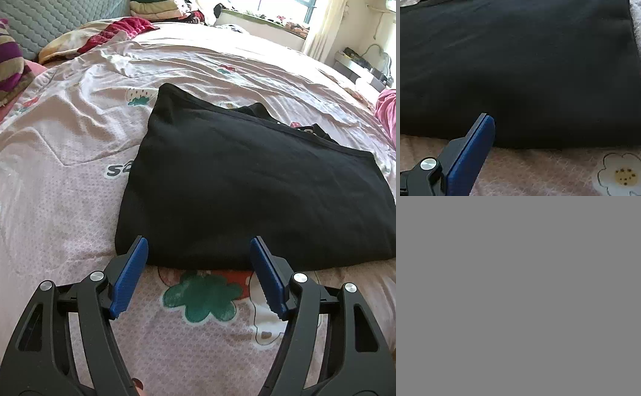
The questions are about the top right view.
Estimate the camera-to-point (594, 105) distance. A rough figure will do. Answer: 5 in
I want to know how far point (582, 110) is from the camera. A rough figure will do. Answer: 5 in
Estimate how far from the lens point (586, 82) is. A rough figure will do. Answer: 6 in
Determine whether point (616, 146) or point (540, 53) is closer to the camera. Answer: point (616, 146)
